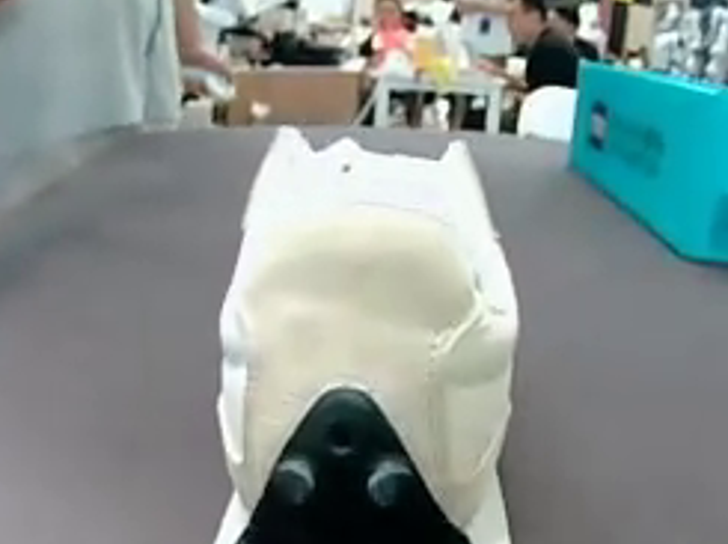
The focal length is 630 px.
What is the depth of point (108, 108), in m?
0.840
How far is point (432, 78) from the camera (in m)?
2.521
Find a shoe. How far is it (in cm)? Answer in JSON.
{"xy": [372, 316], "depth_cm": 13.0}
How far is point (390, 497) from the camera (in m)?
0.127
